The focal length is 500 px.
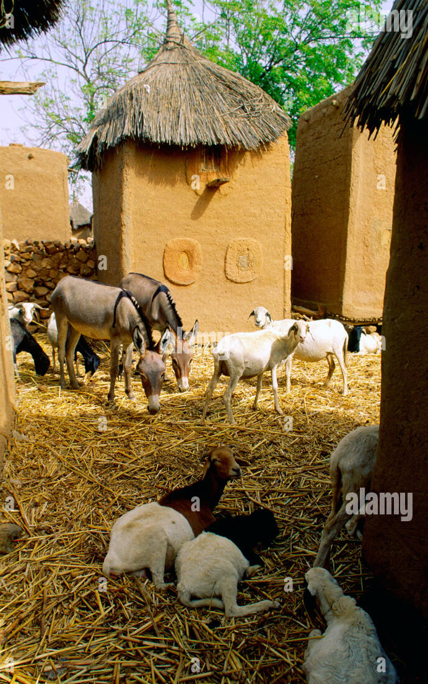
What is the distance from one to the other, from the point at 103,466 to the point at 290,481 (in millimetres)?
1751

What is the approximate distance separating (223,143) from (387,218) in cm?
348

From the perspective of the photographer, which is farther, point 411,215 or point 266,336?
point 266,336

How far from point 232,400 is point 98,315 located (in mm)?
2178

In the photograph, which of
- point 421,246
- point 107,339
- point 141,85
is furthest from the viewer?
point 141,85

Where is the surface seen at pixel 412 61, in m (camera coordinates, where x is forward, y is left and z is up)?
(2.46, -0.94, 1.32)

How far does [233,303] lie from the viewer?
10.3 m

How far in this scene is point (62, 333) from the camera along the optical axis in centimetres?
745

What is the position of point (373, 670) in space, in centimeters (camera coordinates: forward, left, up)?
(217, -72, -148)

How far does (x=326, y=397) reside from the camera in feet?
22.8

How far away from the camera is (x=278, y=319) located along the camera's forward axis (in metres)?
10.5

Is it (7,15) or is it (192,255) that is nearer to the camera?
(7,15)

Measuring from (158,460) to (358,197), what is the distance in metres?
7.11

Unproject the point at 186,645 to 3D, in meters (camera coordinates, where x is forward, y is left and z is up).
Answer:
(2.62, 0.15, -1.67)

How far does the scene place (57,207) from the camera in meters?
14.3

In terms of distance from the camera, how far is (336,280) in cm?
1011

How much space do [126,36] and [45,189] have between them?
14.4 m

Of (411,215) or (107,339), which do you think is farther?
(107,339)

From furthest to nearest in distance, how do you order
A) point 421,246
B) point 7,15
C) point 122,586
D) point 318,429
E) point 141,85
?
point 141,85 > point 318,429 > point 7,15 > point 122,586 > point 421,246

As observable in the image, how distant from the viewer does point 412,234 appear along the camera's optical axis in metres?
2.61

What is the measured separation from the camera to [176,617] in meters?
2.80

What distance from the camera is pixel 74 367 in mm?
7492

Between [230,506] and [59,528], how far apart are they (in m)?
1.36
